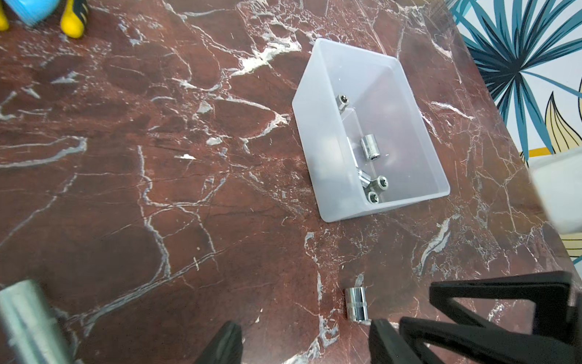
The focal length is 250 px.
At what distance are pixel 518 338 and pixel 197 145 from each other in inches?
9.11

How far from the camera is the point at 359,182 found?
0.577 feet

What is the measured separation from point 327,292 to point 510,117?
0.641 meters

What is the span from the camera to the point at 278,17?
31.5 cm

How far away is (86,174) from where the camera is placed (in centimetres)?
17.3

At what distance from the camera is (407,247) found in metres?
0.271

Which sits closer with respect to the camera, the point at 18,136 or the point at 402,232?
the point at 18,136

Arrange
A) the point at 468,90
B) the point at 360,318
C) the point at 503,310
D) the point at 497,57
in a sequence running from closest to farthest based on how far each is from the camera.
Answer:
the point at 360,318, the point at 503,310, the point at 468,90, the point at 497,57

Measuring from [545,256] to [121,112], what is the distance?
24.78 inches

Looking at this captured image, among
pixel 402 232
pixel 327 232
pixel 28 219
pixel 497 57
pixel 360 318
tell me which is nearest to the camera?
pixel 28 219

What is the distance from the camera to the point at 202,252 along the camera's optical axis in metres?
0.184

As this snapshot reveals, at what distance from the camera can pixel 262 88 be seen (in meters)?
0.264

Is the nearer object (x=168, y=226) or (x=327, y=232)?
(x=168, y=226)

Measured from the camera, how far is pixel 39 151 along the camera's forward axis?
0.549ft

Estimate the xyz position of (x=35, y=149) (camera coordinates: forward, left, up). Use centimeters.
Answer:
(16.7, 16.3, 1.9)

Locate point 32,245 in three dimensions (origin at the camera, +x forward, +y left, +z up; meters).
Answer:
(0.150, 0.149, -0.035)

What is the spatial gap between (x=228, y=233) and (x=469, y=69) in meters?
0.623

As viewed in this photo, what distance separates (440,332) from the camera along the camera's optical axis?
5.01 inches

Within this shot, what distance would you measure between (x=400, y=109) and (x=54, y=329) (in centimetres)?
30.8

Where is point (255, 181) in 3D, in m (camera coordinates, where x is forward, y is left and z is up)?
(0.222, 0.031, 0.000)

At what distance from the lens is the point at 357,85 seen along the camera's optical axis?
278mm

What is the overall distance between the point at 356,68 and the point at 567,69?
54.7 centimetres

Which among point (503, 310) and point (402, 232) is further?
point (503, 310)
